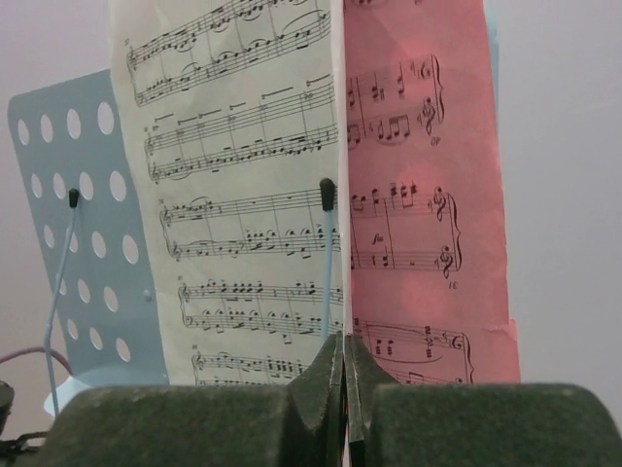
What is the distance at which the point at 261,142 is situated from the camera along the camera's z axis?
19.2cm

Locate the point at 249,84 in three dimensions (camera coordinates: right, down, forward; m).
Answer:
(-0.027, -0.066, 0.189)

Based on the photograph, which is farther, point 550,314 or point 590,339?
point 550,314

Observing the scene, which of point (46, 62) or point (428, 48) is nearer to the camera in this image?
point (428, 48)

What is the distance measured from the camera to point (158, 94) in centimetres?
22.5

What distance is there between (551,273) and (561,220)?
0.068 metres

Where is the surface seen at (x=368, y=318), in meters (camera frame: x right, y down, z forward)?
(0.024, 0.035, 0.174)

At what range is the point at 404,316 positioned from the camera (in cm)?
16.5

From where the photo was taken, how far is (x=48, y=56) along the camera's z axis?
66.2 cm

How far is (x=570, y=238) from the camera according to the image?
462 mm

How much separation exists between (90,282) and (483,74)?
325 mm

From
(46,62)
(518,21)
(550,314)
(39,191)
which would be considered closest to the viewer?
(39,191)

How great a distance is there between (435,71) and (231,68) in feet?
0.307

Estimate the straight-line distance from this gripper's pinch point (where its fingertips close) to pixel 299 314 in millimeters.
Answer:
56

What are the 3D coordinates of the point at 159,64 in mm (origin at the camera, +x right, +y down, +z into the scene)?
(-75, -84, 219)

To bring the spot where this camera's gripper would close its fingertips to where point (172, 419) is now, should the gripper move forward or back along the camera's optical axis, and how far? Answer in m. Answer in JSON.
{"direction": "back", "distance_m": 0.112}

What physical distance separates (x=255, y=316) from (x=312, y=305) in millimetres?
38

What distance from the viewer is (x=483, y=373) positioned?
149 millimetres

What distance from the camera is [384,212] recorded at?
0.536 feet

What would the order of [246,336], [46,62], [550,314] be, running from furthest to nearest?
[46,62] > [550,314] > [246,336]

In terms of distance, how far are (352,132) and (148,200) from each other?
142 millimetres

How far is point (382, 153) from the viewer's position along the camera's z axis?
0.160 m

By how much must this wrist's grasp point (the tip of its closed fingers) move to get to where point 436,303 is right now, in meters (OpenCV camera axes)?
(0.036, -0.011, 0.011)

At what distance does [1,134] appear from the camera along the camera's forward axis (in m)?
0.674

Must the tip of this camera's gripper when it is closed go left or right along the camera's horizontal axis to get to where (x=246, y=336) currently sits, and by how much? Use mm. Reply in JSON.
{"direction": "left", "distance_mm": 44}

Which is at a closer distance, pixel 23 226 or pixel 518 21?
pixel 518 21

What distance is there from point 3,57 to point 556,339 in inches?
33.43
